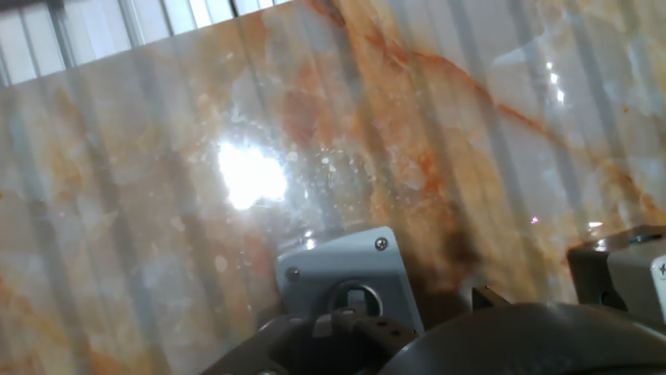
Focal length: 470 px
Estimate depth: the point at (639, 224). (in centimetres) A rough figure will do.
36 cm.
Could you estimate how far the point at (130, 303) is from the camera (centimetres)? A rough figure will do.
31 cm.
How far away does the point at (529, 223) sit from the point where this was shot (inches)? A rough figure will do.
14 in.
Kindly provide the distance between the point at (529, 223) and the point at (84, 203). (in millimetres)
313 mm.
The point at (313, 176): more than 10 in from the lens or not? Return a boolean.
True
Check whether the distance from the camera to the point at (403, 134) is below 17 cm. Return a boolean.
False
